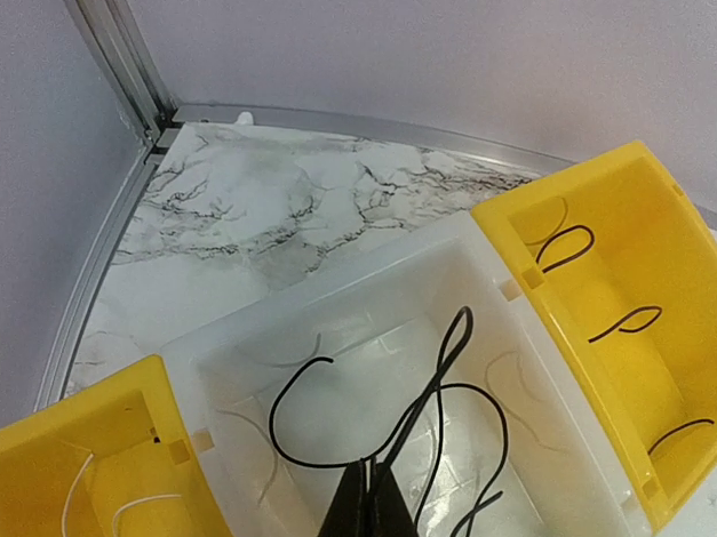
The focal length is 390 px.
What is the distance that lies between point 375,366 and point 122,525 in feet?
0.55

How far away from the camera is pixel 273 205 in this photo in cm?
23.5

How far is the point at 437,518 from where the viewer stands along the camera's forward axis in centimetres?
15.6

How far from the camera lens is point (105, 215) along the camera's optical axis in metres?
0.28

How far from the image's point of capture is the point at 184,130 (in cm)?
26.7

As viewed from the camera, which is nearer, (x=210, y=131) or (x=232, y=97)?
(x=210, y=131)

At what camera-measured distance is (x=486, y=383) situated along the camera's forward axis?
0.518 ft

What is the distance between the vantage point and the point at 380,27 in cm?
21.1

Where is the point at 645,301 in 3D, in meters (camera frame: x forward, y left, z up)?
(0.184, -0.170, -0.018)

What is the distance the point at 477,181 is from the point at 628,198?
9.9 cm

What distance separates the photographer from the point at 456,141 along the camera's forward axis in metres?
0.27

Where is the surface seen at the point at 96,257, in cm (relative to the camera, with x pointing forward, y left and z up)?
(25.5, 20.5, 1.0)

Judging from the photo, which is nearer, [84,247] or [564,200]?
[564,200]

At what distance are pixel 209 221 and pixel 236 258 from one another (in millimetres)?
35

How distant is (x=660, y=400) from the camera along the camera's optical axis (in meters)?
0.17

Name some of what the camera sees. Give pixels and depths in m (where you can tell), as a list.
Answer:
- white bin (336, 296): 0.127 m
- yellow bin (610, 191): 0.162 m
- black cable (429, 391)

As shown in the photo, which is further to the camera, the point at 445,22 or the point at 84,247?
the point at 84,247

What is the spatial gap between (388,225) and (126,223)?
0.19 m
